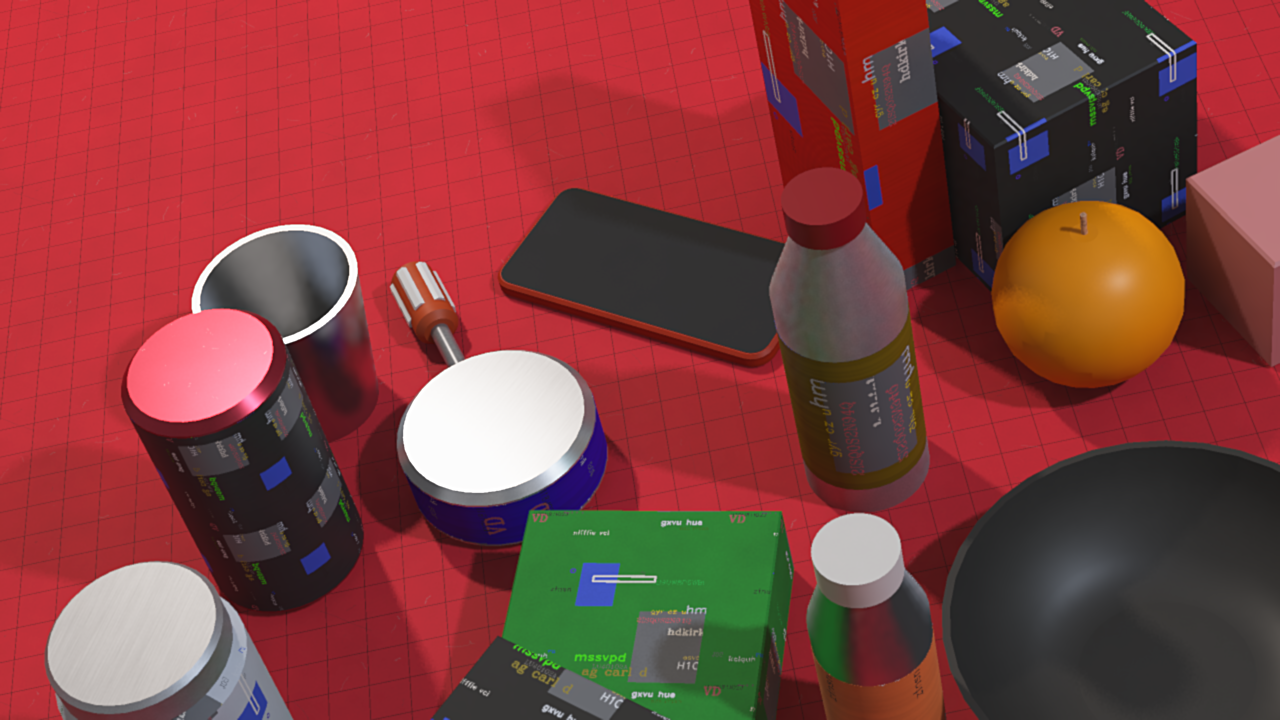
Need the farther of the spot at (68, 254) and the box near (1059, 113) from the camera. -> The spot at (68, 254), it's more distant.
the depth at the can near (244, 458)? -> The camera is 88.8 centimeters from the can near (244, 458).
The can near (244, 458) and the bottle near (871, 626): distance? -> Approximately 25.9 centimeters.
In terms of distance to the camera, which is greater: the bottle near (871, 626) or the spot at (123, 438)? -> The spot at (123, 438) is deeper.
